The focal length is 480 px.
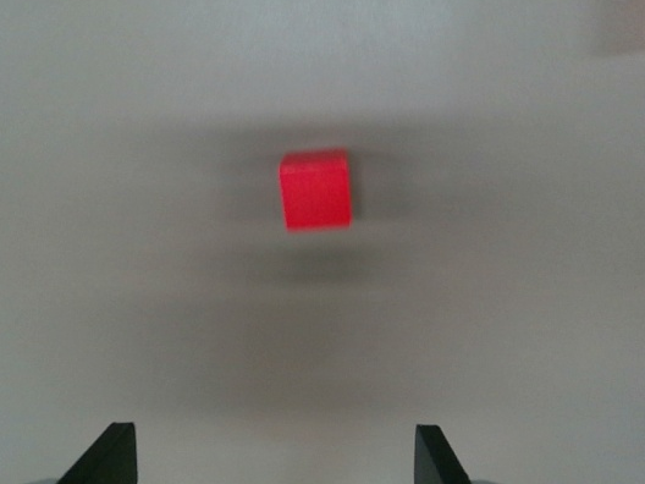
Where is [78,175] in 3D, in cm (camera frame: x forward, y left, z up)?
(38.0, 19.9, 5.4)

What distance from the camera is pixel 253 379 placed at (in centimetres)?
45.2

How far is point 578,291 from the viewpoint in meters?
0.412

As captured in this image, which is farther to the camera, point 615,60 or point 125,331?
point 125,331

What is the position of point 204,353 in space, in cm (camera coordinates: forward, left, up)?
(44.1, 11.2, -10.6)

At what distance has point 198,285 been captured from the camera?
0.415 meters

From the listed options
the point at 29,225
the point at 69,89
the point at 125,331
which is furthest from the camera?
the point at 125,331

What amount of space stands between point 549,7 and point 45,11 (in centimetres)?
35.4

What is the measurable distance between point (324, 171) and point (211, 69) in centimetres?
11.4

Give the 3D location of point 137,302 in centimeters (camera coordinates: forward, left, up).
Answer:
(42.2, 16.8, -5.5)

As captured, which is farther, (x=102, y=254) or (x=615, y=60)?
(x=102, y=254)

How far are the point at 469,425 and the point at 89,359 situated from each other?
37.9cm

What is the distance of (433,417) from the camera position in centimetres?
46.5

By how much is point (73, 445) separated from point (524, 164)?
519 mm

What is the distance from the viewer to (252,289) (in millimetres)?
416

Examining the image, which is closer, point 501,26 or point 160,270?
point 501,26

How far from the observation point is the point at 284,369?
17.60 inches

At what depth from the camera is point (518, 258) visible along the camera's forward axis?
0.401 meters

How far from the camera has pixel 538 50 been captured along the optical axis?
342 mm

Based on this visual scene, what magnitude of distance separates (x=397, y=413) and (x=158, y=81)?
1.205 ft

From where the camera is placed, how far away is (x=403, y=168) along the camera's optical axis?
375mm

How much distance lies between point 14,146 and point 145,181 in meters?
0.108

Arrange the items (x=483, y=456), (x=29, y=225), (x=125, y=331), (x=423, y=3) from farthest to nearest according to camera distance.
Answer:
(x=483, y=456) → (x=125, y=331) → (x=29, y=225) → (x=423, y=3)
